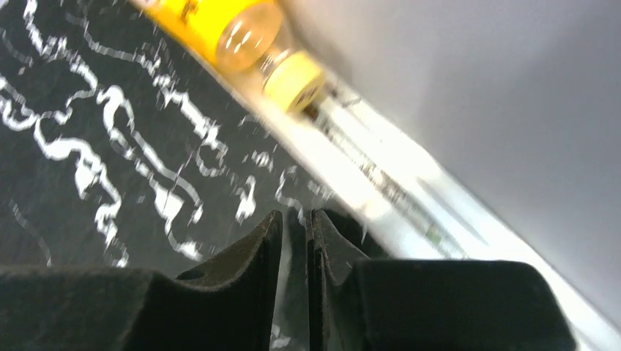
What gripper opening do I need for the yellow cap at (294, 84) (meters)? 0.028 metres
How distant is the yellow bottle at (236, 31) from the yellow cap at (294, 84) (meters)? 0.039 metres
